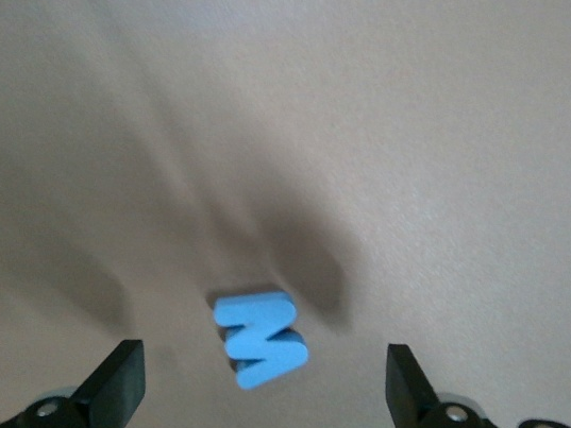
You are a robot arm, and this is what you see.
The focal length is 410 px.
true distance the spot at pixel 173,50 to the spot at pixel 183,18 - 0.01m
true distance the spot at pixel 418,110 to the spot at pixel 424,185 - 0.03m
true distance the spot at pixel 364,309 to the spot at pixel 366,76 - 0.09m
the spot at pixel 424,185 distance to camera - 0.16m
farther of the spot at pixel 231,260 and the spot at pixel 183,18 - the spot at pixel 231,260
